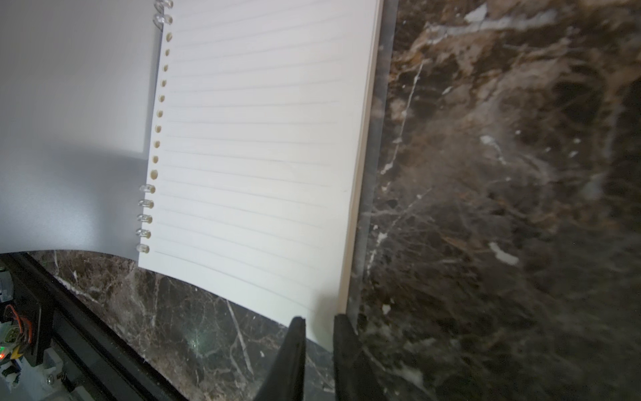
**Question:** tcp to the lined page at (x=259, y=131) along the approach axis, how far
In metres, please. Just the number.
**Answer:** 0.06

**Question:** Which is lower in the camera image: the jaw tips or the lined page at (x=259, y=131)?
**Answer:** the jaw tips

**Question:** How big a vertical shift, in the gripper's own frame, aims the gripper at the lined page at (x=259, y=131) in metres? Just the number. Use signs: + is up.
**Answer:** 0.06

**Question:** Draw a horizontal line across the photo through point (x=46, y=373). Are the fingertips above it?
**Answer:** yes

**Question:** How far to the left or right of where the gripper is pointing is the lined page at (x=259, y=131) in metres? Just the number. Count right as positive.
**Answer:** -0.03

